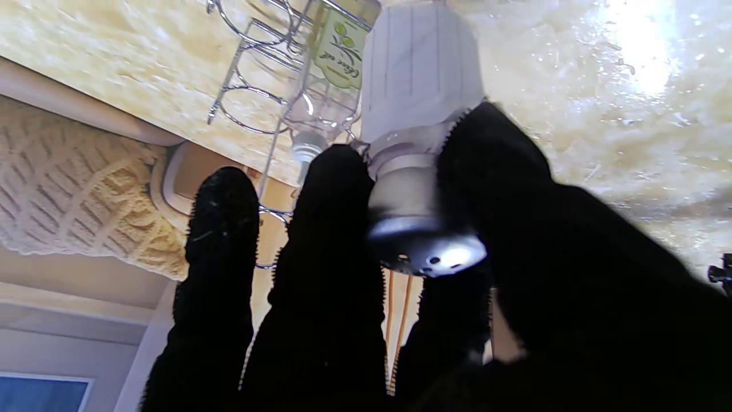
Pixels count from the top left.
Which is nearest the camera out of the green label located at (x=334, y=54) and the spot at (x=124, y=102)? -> the green label located at (x=334, y=54)
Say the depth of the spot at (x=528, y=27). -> 22.2 cm
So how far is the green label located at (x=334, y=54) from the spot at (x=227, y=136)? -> 31.0 cm
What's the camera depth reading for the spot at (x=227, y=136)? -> 44.6 cm
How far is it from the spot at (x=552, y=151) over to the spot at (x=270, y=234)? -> 39.1 cm
